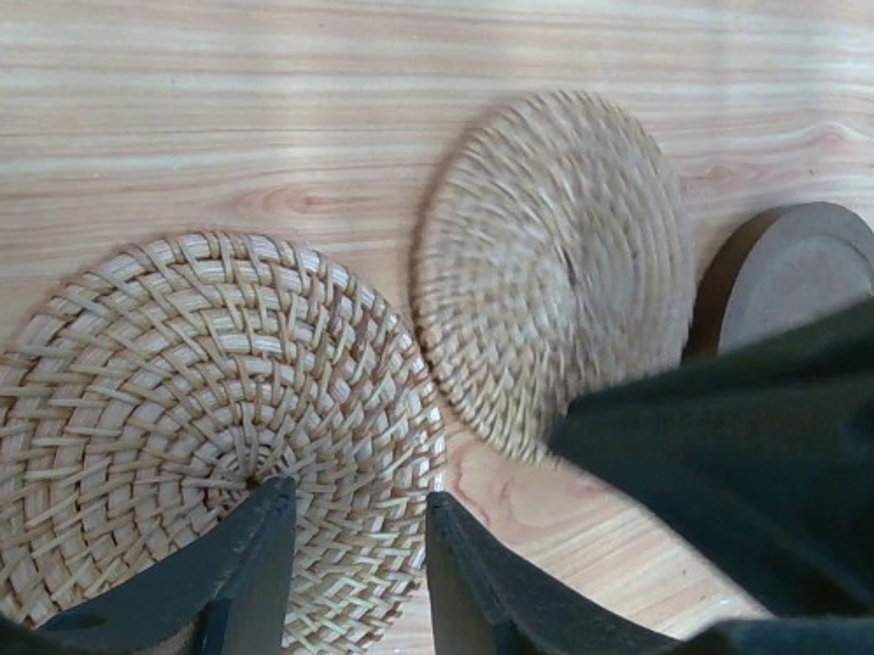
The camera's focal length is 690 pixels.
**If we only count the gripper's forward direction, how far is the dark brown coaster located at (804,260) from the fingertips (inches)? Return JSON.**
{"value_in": 4.3}

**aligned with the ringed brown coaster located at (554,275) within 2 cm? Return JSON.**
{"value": false}

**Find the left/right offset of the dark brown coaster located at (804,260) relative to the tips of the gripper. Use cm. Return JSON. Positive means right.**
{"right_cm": 15.0}

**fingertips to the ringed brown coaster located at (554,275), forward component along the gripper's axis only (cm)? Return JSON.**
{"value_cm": 6.8}

